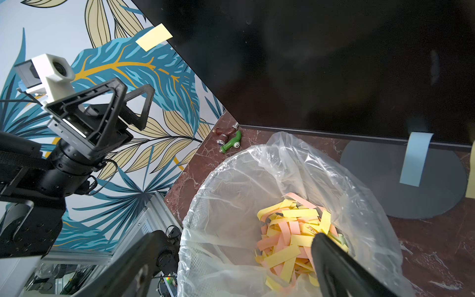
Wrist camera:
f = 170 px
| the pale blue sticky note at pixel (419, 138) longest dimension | 70mm |
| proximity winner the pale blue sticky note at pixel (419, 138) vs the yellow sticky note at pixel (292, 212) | the pale blue sticky note |
